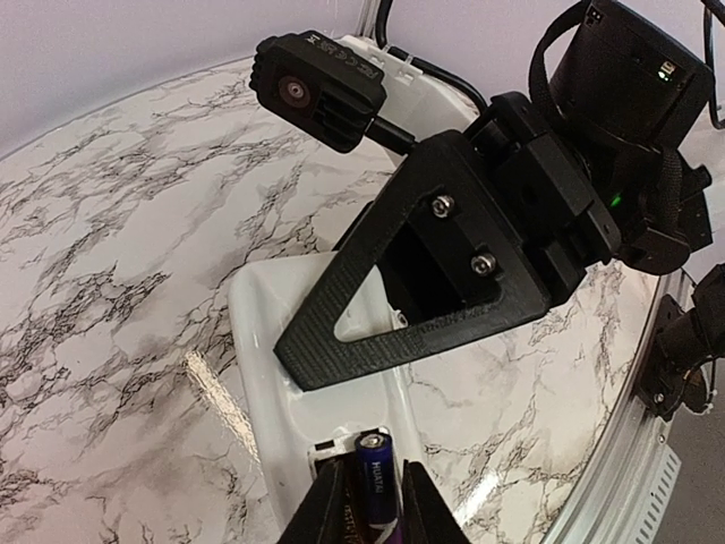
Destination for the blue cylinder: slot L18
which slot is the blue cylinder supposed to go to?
It goes to slot L18.

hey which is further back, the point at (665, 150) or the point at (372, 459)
point at (665, 150)

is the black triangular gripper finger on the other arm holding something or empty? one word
Empty

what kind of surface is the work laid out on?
White marble-pattern tabletop

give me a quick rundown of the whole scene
A black robot arm with a triangular gripper finger and a small camera reaches over a white, rounded-corner object on a table. A blue cylinder marked HUATAI sits near the dark gripper tips at the bottom of the view. There's a metal rail along the table edge on the right, with cables around the arm.

